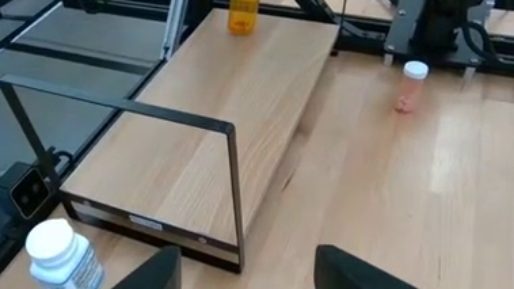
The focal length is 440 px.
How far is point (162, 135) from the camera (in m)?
0.498
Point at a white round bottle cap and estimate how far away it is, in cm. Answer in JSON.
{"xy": [50, 235], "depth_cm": 36.3}
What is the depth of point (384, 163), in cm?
50.5
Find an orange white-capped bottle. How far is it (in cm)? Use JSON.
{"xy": [415, 71], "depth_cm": 51.6}
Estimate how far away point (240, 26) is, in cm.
63.0
